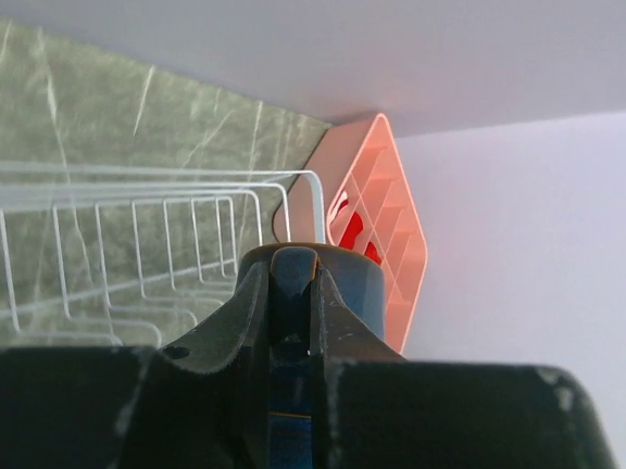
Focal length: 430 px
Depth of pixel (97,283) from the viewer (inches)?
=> Pixel (97,283) sits about 12.8 in away.
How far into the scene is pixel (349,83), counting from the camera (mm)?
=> It's 461 mm away.
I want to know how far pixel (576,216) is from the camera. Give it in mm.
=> The camera is 644 mm from pixel (576,216).
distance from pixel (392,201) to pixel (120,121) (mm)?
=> ~447 mm
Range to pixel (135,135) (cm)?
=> 35.2 cm from the camera.
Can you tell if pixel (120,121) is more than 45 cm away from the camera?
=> No.
